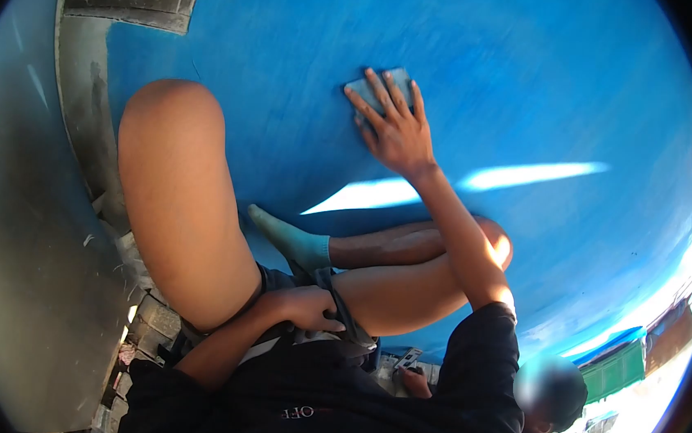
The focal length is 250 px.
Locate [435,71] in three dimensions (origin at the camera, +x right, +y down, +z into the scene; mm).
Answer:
(132, -209, 305)

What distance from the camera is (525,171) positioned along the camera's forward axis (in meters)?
0.367

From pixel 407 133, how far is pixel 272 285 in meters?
0.332

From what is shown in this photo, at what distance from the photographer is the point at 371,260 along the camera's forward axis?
496 millimetres

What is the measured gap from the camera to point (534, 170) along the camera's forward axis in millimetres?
360

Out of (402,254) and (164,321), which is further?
(164,321)

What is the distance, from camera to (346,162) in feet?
1.478

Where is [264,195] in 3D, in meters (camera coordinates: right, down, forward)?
(-0.187, -0.047, 0.555)

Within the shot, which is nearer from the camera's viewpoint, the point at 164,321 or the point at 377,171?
the point at 377,171

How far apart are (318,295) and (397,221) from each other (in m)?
0.238

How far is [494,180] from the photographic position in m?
0.393

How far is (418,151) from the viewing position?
1.173 feet

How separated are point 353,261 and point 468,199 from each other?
260 millimetres

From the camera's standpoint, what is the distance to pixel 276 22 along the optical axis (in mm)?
292

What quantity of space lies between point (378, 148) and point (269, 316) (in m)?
0.298

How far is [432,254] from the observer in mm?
418

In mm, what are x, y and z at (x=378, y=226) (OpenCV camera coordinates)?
(69, 21, 536)

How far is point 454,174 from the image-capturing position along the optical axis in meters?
0.405

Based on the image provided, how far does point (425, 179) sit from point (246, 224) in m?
0.457

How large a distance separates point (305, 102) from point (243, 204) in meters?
0.317
